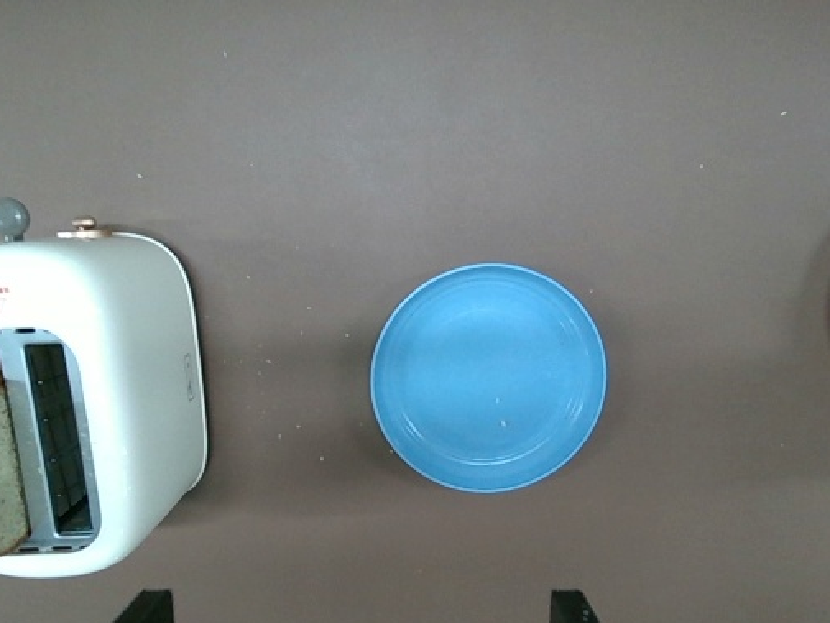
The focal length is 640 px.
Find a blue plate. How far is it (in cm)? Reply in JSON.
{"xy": [488, 372], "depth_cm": 55.1}
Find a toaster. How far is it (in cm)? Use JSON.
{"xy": [83, 313], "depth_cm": 38.9}
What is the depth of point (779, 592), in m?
0.605
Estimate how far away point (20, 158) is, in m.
0.521
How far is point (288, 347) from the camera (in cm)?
55.5
